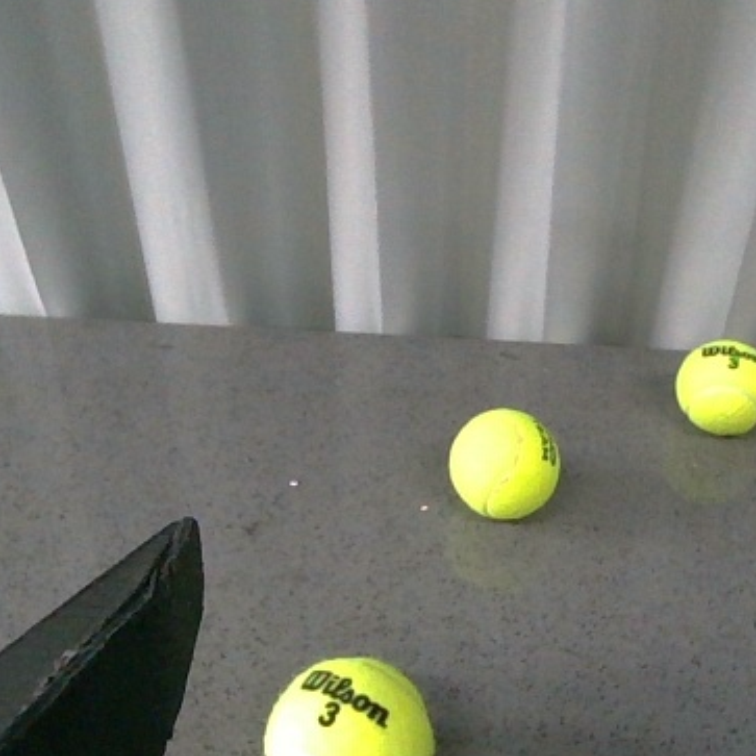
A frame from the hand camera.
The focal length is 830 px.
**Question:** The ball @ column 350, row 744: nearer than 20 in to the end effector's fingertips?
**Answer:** Yep

